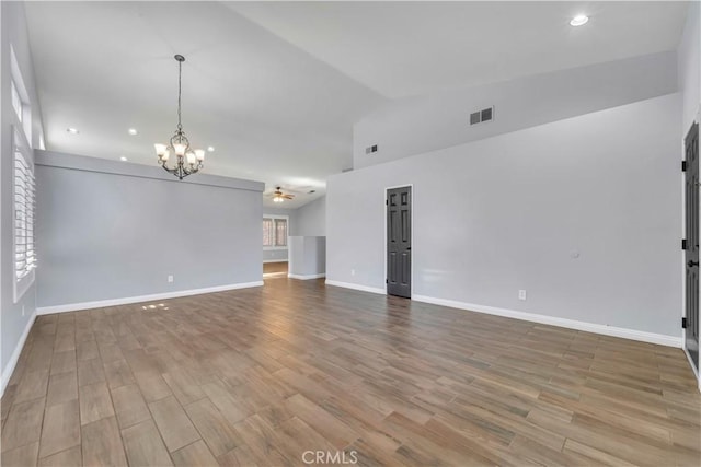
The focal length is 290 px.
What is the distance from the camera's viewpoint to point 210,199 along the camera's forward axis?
609cm

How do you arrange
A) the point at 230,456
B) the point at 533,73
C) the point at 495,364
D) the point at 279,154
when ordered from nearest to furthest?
the point at 230,456
the point at 495,364
the point at 533,73
the point at 279,154

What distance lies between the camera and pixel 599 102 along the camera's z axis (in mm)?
3814

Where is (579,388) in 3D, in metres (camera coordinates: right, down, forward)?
(1.74, 1.18, 2.22)

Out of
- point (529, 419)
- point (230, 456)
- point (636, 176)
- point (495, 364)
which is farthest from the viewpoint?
point (636, 176)

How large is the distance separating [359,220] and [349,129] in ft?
7.61

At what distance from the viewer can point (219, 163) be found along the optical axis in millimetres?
8578

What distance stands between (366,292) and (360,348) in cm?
299

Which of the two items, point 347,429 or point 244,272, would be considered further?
point 244,272

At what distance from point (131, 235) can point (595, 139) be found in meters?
7.00

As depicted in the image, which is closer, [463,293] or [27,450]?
[27,450]

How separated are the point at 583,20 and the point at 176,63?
497 centimetres

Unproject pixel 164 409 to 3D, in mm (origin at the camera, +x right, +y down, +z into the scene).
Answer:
(-1233, 1171, 1946)

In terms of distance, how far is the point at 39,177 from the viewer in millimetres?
4348

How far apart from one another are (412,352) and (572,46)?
3799mm

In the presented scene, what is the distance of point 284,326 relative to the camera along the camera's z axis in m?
3.76

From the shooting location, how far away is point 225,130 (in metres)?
6.58

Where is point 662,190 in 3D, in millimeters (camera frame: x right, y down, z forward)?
(3274, -449, 3080)

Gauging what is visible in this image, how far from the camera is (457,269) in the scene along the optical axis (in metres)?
4.68

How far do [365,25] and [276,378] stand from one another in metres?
3.64

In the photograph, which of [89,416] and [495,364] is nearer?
[89,416]

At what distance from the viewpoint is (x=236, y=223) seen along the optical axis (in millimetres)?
6465

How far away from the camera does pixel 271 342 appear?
318 centimetres
